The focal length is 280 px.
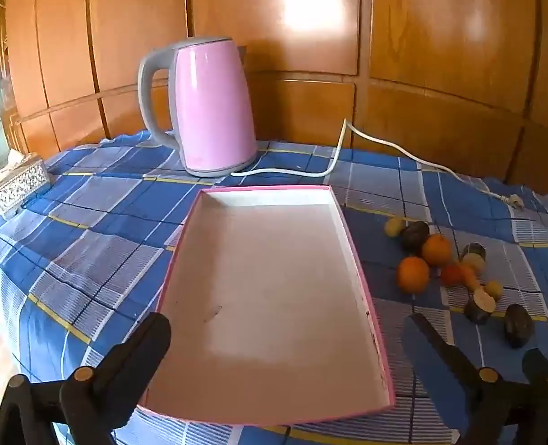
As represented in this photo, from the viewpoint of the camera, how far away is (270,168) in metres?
0.468

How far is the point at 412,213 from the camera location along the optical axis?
0.383 m

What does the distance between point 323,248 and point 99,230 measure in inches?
13.28

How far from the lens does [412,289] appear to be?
0.251m

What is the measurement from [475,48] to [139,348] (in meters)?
0.637

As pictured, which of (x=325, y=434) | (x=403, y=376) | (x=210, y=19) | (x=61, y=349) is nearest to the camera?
(x=325, y=434)

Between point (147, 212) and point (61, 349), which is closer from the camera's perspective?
point (61, 349)

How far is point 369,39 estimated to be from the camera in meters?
0.426

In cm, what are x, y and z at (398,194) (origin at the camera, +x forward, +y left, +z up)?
(42.3, -20.4, 4.8)

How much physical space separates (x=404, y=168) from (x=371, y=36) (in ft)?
0.883

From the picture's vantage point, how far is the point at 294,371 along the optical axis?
0.201 meters

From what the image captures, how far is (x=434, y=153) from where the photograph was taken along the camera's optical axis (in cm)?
51.0

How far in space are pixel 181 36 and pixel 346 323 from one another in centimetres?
67.0

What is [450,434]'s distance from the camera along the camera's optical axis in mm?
136

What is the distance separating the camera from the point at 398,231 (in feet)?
1.075

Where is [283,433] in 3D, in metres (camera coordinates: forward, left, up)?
(0.161, -0.005, -0.155)

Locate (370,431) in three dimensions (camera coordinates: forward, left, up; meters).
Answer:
(0.154, -0.071, -0.156)

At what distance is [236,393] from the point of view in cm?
18.6

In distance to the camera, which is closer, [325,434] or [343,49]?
[325,434]

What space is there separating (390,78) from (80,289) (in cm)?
62.0

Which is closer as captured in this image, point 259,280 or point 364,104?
point 259,280

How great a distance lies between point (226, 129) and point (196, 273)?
25.5cm

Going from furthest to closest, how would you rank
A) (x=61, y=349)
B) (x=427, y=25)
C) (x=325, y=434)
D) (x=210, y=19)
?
(x=210, y=19)
(x=427, y=25)
(x=61, y=349)
(x=325, y=434)
